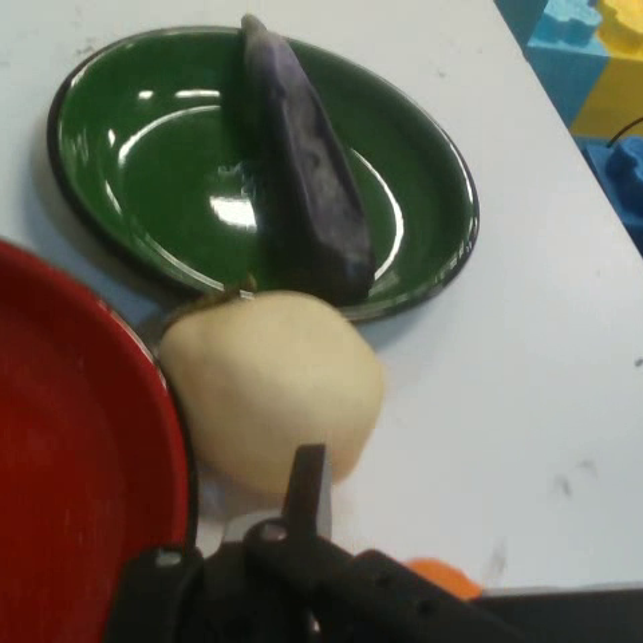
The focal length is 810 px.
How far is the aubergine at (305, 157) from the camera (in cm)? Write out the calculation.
Actual size ≈ 3.9 cm
Endpoints: (271, 169), (341, 146)
Size in pixels = √((341 − 271)² + (169 − 146)²) = 74 px
Depth = focal length × actual size / size in pixels = 810 × 3.9 / 74 = 42.7 cm
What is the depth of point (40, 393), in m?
0.313
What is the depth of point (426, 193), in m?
0.466
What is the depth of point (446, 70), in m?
0.595
